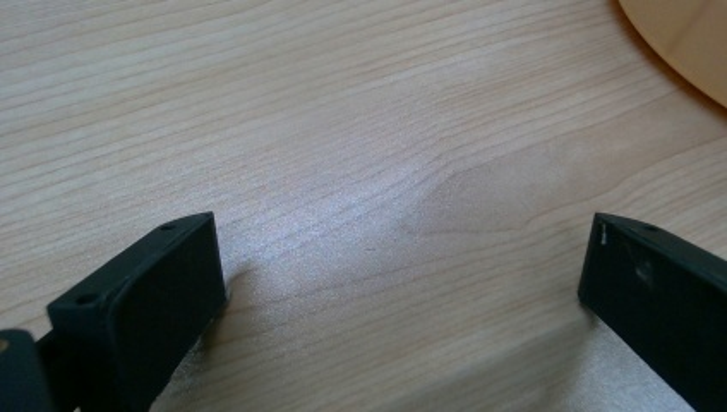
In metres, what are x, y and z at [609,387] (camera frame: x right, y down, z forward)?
(0.061, 0.044, 0.091)

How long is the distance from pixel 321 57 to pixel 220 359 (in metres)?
0.105

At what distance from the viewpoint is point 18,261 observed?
103 millimetres

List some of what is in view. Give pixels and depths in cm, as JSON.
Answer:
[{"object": "basket", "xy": [686, 42], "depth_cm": 13.6}, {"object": "bare table", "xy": [343, 129], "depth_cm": 12.2}]

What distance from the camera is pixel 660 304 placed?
0.068m

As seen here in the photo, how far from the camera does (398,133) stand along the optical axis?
0.122 m

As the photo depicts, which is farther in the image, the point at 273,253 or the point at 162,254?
the point at 273,253

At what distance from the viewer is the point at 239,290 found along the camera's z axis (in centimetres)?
10.0

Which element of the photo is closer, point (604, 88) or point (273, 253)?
point (273, 253)

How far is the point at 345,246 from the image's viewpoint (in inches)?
4.15

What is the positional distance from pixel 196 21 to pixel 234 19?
0.048 ft

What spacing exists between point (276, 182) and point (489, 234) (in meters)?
0.065

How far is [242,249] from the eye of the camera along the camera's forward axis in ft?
0.344

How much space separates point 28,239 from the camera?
0.105 metres

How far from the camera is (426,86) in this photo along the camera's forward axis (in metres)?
0.131

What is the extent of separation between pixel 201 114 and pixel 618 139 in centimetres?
13.9

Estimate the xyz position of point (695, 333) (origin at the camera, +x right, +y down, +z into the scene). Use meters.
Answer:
(0.056, 0.021, 0.062)

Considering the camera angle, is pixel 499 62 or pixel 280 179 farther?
pixel 499 62
